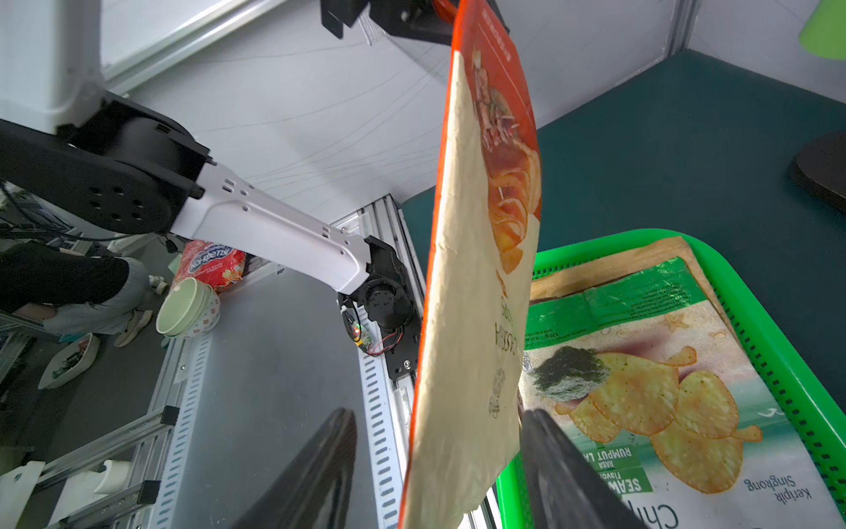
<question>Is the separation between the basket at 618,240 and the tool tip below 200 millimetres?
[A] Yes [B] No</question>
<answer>B</answer>
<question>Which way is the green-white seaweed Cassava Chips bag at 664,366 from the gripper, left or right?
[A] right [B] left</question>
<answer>A</answer>
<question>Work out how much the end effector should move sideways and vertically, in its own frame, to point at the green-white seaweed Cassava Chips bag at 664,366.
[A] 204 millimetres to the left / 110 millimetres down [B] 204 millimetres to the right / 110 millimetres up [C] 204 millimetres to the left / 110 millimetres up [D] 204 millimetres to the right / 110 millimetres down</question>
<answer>D</answer>
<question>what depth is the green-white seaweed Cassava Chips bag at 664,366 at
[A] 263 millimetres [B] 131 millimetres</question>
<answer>A</answer>
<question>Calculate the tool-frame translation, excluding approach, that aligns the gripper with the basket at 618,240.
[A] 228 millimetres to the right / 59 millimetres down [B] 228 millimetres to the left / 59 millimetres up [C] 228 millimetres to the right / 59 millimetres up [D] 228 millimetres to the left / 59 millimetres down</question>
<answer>A</answer>
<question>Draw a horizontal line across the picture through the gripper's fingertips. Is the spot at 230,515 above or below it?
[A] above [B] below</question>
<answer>B</answer>
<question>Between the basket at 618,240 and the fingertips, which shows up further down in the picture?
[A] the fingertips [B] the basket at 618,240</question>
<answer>A</answer>
